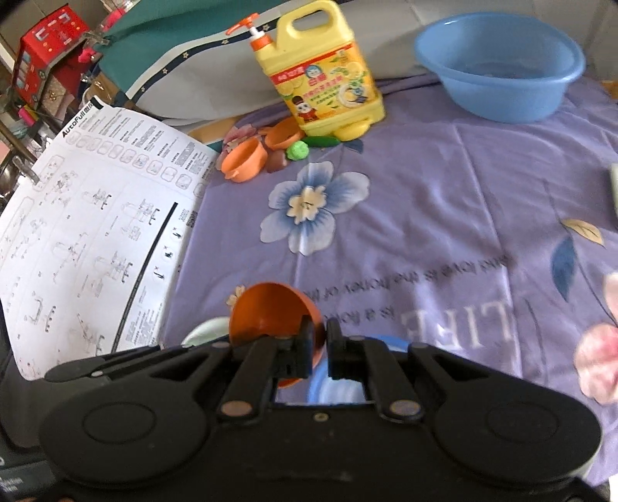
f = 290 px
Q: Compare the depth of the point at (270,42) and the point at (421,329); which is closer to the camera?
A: point at (421,329)
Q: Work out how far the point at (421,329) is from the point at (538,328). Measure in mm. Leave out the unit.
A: 113
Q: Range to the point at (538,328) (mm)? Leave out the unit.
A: 193
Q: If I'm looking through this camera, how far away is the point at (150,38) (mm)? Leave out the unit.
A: 449
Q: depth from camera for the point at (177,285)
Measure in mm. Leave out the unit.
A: 463
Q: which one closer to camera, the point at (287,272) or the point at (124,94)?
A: point at (287,272)
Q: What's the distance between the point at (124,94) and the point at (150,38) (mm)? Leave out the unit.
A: 206
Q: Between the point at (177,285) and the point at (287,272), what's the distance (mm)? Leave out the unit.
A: 236
